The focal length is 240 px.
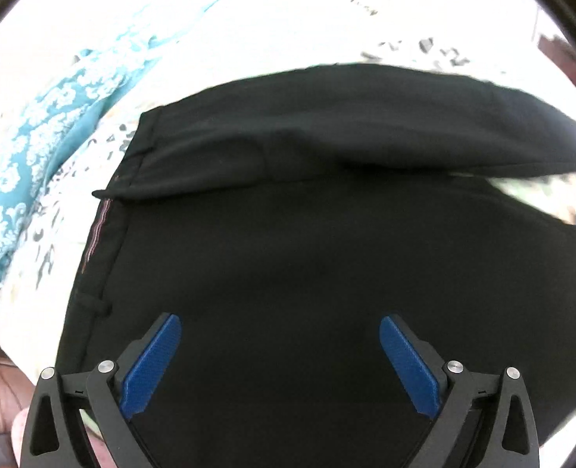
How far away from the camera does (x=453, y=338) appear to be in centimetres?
10.2

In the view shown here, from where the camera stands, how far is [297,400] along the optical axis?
0.10 metres

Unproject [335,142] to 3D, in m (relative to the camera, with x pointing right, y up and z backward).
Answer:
(0.033, 0.063, -0.156)

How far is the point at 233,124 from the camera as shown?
0.654 ft

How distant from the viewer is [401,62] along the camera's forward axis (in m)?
0.26

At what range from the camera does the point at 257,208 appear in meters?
0.16

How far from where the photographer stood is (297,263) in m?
0.14

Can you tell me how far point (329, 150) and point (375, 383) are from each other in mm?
145

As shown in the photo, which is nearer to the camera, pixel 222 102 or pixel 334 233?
pixel 334 233

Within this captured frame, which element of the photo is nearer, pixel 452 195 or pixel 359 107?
pixel 452 195

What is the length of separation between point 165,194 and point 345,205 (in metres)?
0.14

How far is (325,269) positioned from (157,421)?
14.9 cm

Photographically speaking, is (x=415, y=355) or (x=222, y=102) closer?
(x=415, y=355)

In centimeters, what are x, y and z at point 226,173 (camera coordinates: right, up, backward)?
(-4.5, 4.4, -16.9)

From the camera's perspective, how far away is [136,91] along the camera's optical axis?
0.34 metres

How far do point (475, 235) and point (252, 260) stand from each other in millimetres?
145

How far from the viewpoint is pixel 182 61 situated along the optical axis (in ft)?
1.17

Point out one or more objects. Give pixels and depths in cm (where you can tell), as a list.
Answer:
- waistband (102, 230): 18.6 cm
- teal floral pillow (27, 155)
